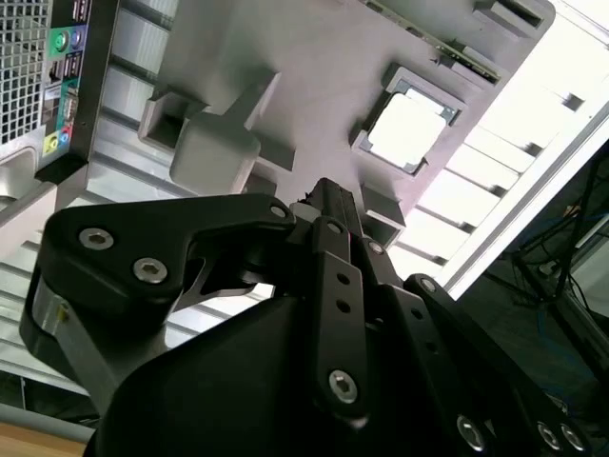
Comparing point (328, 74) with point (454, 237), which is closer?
point (328, 74)

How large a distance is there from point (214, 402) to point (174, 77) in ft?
0.837

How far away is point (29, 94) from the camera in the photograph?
21.1 centimetres

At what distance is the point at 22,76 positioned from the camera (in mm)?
199

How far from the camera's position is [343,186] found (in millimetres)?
303

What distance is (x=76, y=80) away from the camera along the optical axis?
252mm

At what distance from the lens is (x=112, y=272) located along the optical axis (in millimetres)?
71

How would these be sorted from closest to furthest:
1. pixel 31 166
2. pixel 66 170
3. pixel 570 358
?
pixel 31 166 < pixel 66 170 < pixel 570 358

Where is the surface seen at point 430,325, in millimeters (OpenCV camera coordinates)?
(32, 25, 95)

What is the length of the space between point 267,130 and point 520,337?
1.630m

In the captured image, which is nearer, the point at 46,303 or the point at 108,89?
the point at 46,303

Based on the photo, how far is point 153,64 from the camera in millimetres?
264

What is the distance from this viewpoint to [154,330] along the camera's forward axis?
3.01 inches

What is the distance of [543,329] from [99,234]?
1790 millimetres

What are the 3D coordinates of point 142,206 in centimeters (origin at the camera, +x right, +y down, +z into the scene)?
(-3.9, -0.5, 9.1)

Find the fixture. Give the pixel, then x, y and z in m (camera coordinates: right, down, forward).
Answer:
[315, 76], at (0.008, -0.102, 0.259)

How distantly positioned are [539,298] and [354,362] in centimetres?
117.3

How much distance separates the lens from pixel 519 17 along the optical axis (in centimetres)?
21.5
